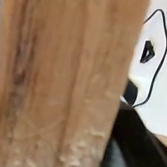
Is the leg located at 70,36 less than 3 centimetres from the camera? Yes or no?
no

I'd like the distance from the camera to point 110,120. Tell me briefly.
Point 110,120 is at a depth of 6.4 centimetres.

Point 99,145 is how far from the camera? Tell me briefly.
The z-distance from the camera to point 99,145 is 6.5 centimetres.

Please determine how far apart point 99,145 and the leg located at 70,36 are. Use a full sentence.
In the real scene, point 99,145 and the leg located at 70,36 are separated by 2.9 centimetres, point to point.

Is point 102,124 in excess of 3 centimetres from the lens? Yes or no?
yes

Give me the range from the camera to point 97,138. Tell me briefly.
The camera is separated from point 97,138 by 6.4 centimetres.

